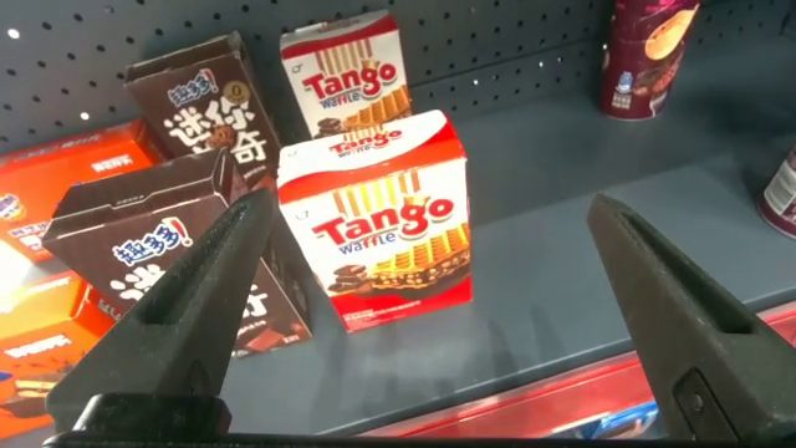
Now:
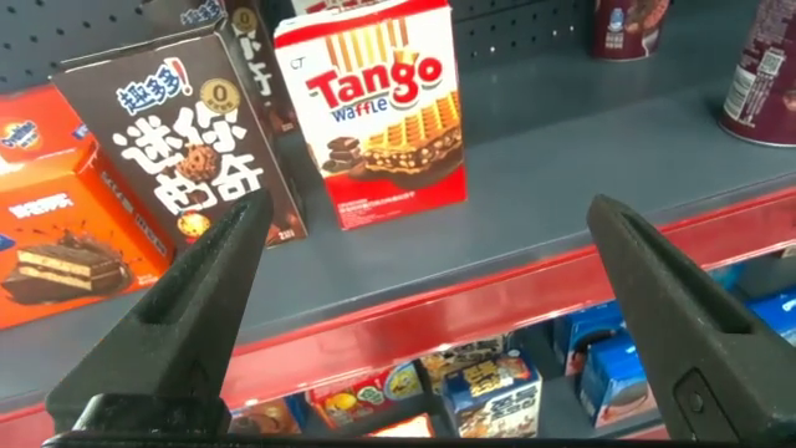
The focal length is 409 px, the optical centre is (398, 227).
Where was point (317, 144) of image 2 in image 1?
[323, 273]
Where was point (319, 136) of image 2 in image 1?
[325, 266]
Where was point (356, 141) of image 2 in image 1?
[363, 267]
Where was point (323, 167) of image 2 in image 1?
[329, 288]
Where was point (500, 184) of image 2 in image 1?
[505, 281]
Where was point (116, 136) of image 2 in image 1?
[113, 282]
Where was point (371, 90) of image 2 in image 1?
[379, 227]
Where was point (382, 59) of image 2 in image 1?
[392, 204]
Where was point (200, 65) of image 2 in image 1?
[201, 221]
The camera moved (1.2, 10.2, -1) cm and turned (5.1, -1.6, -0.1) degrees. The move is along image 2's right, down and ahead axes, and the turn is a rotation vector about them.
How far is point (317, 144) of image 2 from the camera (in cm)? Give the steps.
Same point in image 1: (323, 273)
Lens distortion: small
Corrected for the turn = (323, 273) rotated by (-5.1, 1.6, 0.1) degrees = (334, 310)
Disparity in y = 310 - 144 = 166 px
Pixels from centre = 310 - 227 = 83 px
Depth = (focal length * move down - pixels from centre * move ahead) / disparity = (409 * 10.2 - 83 * (-1)) / 166 = (4171.8 - (-83)) / 166 = 4254.8 / 166 = 25.6 cm
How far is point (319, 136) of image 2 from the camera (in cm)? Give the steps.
Same point in image 1: (325, 266)
Lens distortion: small
Corrected for the turn = (325, 266) rotated by (-5.1, 1.6, 0.1) degrees = (336, 303)
Disparity in y = 303 - 136 = 167 px
Pixels from centre = 303 - 227 = 76 px
Depth = (focal length * move down - pixels from centre * move ahead) / disparity = (409 * 10.2 - 76 * (-1)) / 167 = (4171.8 - (-76)) / 167 = 4247.8 / 167 = 25.4 cm
